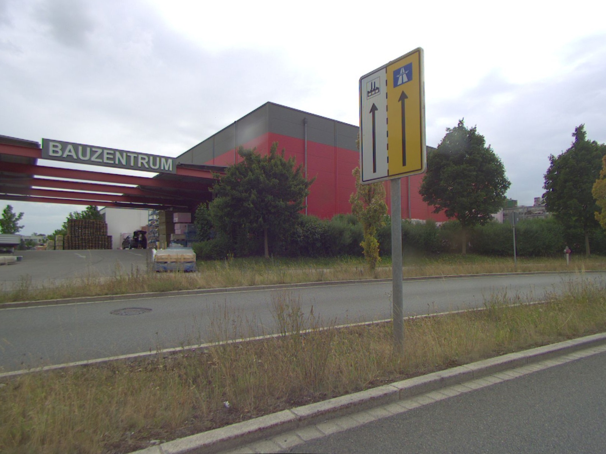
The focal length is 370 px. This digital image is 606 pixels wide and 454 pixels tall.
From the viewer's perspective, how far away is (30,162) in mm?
23451

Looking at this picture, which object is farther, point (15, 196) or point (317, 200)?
point (15, 196)

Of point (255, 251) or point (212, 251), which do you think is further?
point (255, 251)

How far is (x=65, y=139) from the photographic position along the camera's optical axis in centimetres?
2049

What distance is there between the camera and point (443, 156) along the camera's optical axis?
25.9 meters

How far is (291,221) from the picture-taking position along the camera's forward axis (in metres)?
20.2

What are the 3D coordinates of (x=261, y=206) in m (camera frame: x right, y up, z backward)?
(-2.15, 1.02, -18.87)

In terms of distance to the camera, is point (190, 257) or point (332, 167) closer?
point (190, 257)

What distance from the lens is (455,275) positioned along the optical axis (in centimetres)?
1402

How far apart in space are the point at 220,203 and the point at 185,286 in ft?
35.4

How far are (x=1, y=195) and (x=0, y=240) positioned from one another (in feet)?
71.2

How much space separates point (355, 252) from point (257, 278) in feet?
41.6

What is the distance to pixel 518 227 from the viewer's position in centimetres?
2825

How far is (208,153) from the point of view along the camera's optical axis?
37391 millimetres

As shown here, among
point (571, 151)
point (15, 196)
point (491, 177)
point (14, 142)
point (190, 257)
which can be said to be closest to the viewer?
point (190, 257)

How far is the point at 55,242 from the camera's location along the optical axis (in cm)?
5096

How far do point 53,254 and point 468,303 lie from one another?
2336 cm

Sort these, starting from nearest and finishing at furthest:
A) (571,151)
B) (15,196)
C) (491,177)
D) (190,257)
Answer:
(190,257) → (491,177) → (571,151) → (15,196)

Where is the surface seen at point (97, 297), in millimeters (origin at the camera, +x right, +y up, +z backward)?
(-4648, -1526, -8178)

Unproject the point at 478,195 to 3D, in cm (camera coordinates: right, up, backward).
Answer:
(1103, 192, -2409)

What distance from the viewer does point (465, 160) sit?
2554cm

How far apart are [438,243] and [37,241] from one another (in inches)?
2424

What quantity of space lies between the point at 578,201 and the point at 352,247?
1913cm
